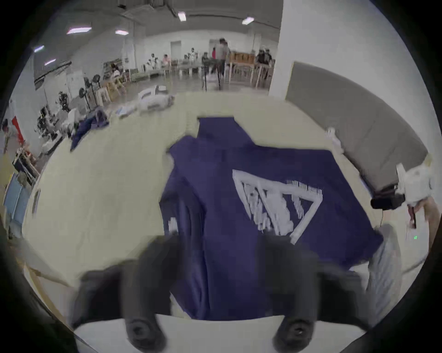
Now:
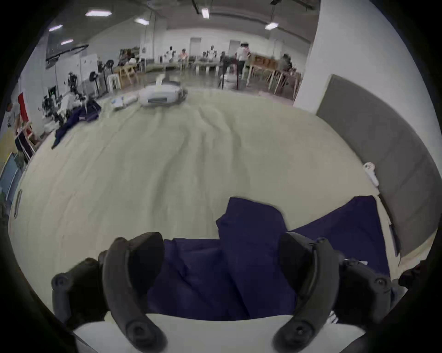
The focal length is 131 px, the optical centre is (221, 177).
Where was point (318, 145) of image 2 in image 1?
[275, 119]
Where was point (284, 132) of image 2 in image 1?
[245, 115]
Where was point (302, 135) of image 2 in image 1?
[261, 115]
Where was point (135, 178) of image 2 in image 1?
[149, 149]
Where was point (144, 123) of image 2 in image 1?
[147, 122]
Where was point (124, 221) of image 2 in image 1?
[145, 167]
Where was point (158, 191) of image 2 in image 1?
[163, 152]
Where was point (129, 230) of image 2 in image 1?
[148, 170]
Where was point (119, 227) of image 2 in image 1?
[142, 171]
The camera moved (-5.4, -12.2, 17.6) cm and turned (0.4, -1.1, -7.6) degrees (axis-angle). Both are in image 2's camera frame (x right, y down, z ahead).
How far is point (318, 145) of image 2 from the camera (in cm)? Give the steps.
Same point in image 1: (275, 119)
Lens distortion: too large to triangulate
Depth by eye ≈ 39.9 cm
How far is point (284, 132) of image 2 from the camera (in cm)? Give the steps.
Same point in image 1: (245, 115)
Lens distortion: too large to triangulate
Depth by eye ≈ 40.2 cm
